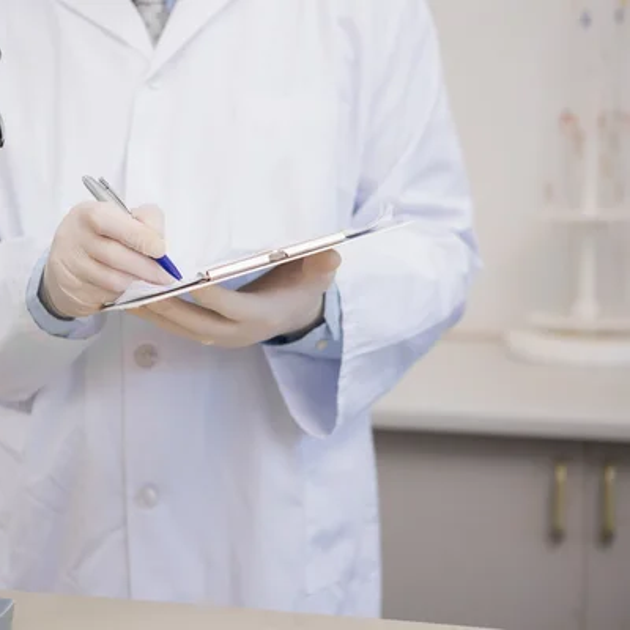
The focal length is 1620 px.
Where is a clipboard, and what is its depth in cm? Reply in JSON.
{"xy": [251, 263], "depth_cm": 140.3}
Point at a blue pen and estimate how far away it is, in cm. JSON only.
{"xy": [114, 197], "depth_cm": 155.5}
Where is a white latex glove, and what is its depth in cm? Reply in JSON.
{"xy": [252, 306], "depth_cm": 162.1}
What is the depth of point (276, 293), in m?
1.635
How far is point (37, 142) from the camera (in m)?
1.887
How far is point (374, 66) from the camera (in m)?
1.876
